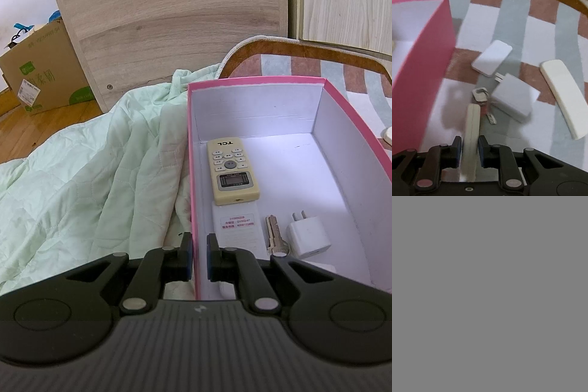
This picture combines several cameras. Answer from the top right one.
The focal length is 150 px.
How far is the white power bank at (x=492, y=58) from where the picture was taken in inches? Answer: about 9.5 inches
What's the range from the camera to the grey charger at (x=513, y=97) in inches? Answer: about 7.4 inches
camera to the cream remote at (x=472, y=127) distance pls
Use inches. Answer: about 5.4 inches
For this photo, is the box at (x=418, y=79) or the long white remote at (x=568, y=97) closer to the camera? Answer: the box
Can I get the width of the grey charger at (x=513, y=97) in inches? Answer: about 2.1 inches
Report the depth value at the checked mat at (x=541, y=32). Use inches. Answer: about 10.5 inches
